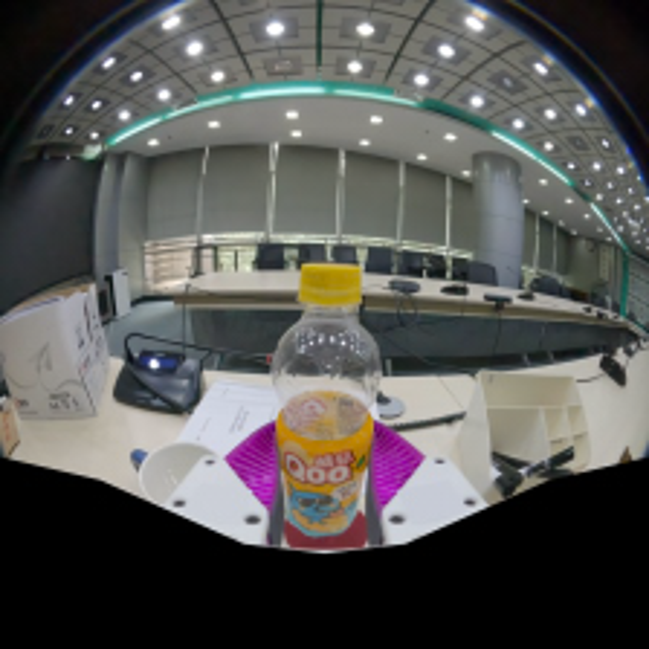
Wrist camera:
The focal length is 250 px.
What's the camera's distance to the surface at <479, 253>?
A: 3.64 m B: 2.12 m
A: 3.64 m

How far is the surface at <294, 183> from me, looking through this camera?
A: 4.34 m B: 3.01 m
A: 4.34 m

Camera distance of the surface at <204, 337>?
A: 0.91 m B: 1.81 m
B: 1.81 m

